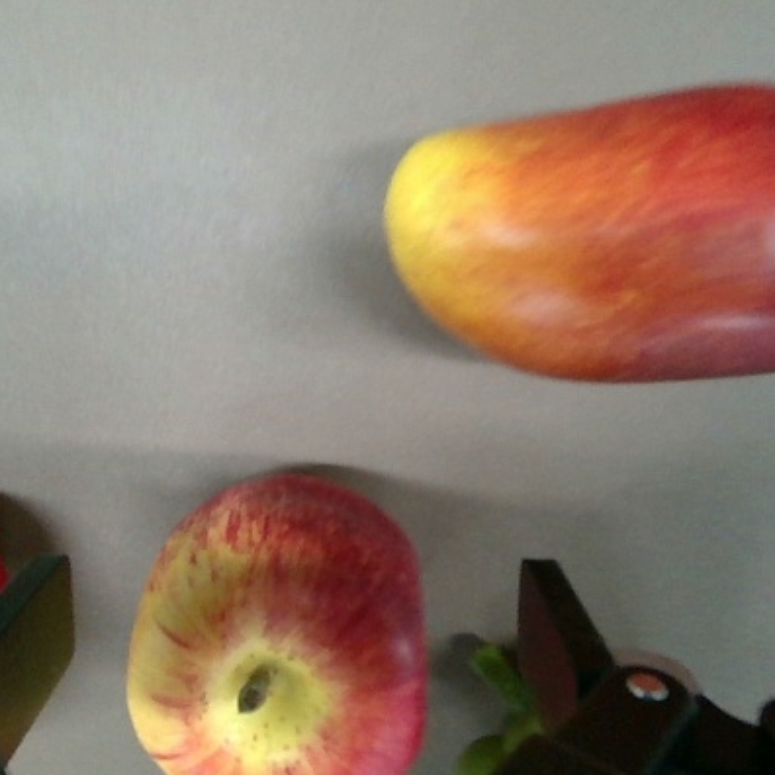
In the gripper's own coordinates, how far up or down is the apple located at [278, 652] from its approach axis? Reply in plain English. That's 0.7cm down, gripper frame.
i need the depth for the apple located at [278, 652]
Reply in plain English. Looks like 15.5cm.
